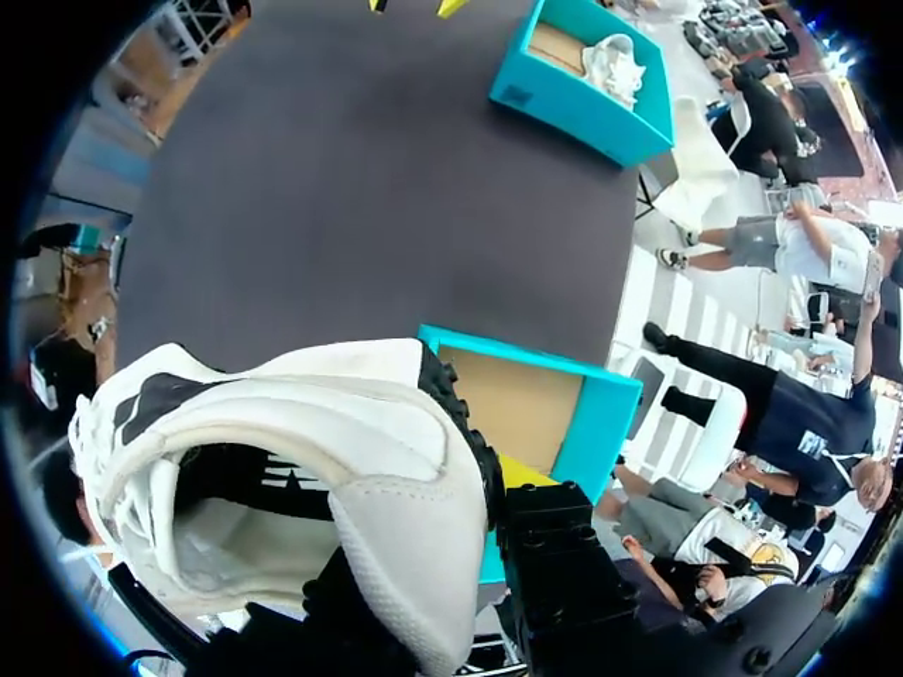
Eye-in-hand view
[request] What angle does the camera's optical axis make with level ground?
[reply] 77 degrees
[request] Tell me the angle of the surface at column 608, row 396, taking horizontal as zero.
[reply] 90 degrees
